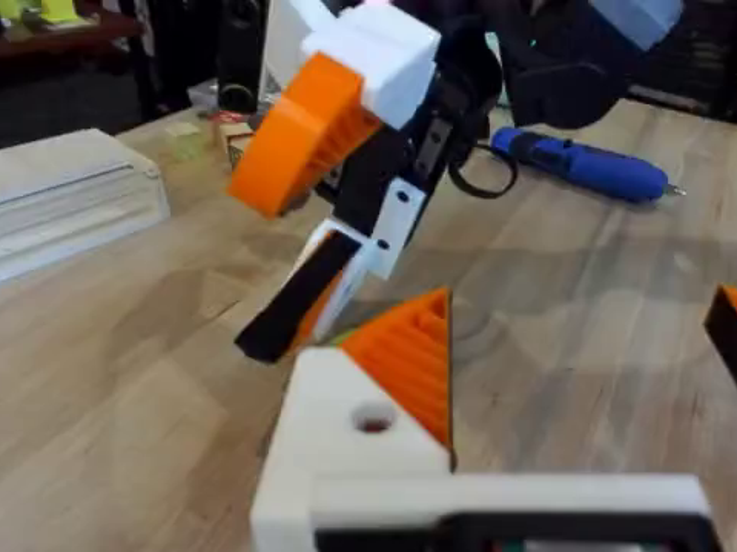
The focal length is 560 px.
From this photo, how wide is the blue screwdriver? 1.7 inches.
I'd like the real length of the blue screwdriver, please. 9.1 inches.
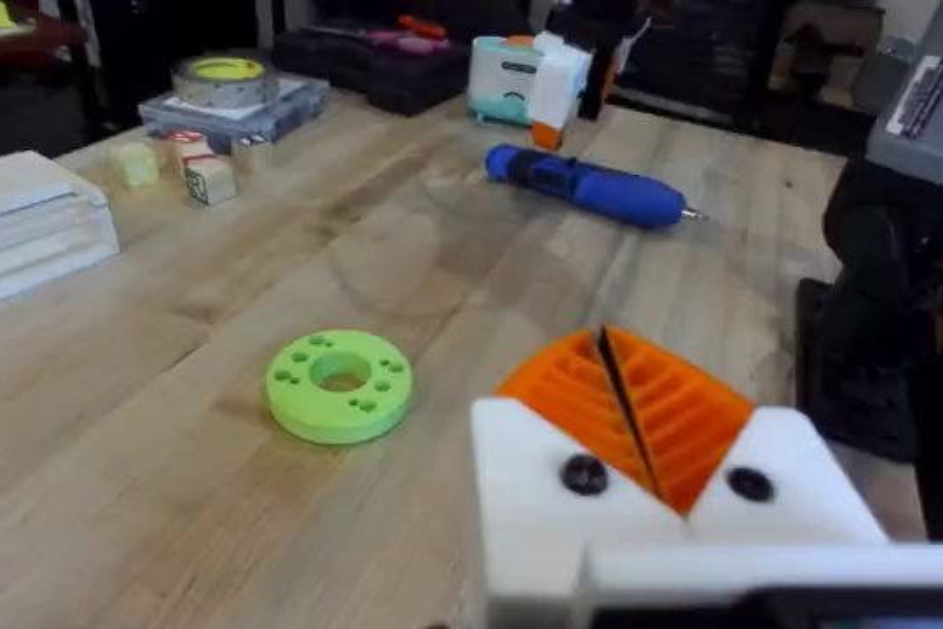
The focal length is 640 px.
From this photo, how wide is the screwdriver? 1.7 inches.
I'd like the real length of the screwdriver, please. 9.3 inches.
